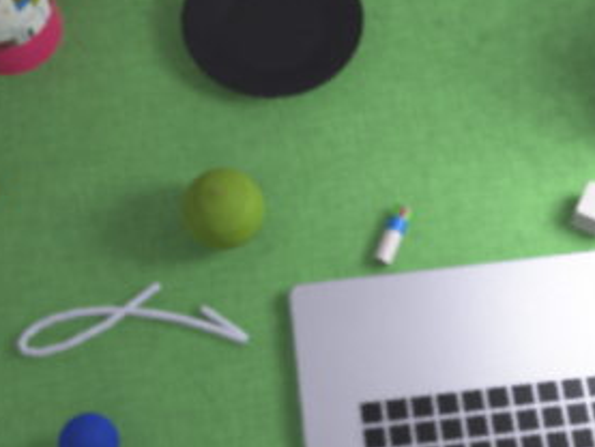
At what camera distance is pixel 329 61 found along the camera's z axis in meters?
0.92

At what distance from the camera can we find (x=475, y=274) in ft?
2.78

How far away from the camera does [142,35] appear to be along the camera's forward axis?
95.0 cm

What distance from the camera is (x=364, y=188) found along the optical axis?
89.0 centimetres

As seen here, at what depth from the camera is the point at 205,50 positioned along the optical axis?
36.50 inches

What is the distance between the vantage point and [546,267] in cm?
84.8

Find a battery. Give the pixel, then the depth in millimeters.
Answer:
(392, 235), 859 millimeters

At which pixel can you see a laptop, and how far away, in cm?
(548, 443), 79.6 cm
